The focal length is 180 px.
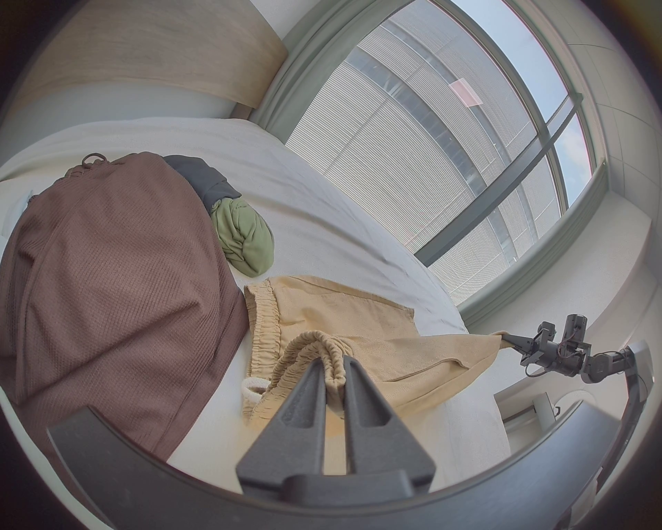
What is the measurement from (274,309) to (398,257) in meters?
0.781

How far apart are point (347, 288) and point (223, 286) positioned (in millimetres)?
229

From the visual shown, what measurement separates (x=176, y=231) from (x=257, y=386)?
0.172 m

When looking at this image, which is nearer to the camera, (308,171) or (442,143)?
(308,171)

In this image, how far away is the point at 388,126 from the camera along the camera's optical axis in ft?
3.048

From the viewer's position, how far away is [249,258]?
235 mm

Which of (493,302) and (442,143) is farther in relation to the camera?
(493,302)

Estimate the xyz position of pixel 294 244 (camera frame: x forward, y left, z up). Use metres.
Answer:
(0.356, 0.074, 0.043)

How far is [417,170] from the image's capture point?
1.079 metres

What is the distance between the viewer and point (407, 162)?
1052 millimetres

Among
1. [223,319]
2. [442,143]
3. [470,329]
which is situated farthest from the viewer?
[470,329]

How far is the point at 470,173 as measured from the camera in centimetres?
103.3

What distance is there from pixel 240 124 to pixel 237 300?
36.40 inches

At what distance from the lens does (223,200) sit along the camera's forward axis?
0.228 metres

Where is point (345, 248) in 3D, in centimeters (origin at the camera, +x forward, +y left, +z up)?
(49.7, -4.1, 4.7)

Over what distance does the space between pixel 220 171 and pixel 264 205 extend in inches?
5.11

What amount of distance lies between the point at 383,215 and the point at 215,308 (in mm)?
1313

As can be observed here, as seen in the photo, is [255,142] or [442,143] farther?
[442,143]

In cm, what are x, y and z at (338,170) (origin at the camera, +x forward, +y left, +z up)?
(111.5, -5.1, 64.0)

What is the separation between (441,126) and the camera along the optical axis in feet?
2.901

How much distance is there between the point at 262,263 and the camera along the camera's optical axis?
24.7 centimetres

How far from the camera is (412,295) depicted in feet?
2.068

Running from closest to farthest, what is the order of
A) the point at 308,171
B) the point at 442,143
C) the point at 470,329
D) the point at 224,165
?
the point at 224,165 → the point at 308,171 → the point at 442,143 → the point at 470,329
